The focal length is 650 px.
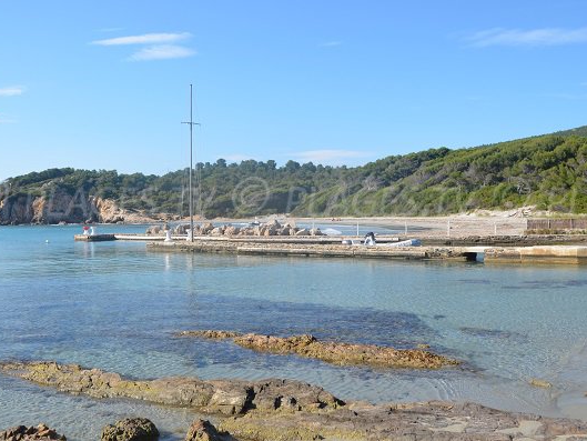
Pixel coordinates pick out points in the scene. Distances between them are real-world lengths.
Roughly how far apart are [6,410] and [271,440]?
3892 mm

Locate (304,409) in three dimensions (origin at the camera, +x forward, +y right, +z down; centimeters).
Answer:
(767, 13, 223)

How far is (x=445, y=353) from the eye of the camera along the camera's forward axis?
11.5 meters

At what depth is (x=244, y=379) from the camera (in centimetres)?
983

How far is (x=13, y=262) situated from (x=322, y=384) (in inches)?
1263

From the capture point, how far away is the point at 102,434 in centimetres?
711

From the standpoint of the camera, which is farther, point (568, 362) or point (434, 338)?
point (434, 338)

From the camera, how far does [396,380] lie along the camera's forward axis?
969 centimetres

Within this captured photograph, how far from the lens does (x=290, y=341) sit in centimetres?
1197

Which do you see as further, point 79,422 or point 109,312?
point 109,312

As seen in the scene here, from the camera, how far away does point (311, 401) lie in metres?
7.84

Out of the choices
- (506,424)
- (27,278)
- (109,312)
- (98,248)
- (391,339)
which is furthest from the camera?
(98,248)

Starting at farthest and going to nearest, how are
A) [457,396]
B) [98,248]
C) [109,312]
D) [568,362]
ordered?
[98,248]
[109,312]
[568,362]
[457,396]

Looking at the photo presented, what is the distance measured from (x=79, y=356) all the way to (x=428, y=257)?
22.9 meters

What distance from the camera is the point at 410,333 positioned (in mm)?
13487

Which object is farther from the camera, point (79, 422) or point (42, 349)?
point (42, 349)

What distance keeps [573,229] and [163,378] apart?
1426 inches

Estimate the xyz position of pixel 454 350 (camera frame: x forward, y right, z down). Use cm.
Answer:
(1181, 292, 236)

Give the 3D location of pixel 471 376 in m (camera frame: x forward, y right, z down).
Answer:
(10.00, 2.73, 2.39)

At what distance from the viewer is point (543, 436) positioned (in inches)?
255

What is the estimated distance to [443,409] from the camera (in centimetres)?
747

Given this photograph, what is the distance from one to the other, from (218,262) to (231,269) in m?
4.11

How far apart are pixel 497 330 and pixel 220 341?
5819mm
